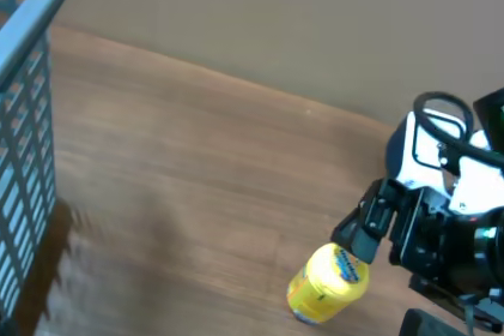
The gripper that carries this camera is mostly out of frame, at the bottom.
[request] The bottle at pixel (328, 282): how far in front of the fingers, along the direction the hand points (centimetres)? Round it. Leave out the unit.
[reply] 22
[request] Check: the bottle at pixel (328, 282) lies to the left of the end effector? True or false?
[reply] false
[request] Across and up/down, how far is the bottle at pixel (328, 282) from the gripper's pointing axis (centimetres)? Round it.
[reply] 12 right and 16 down
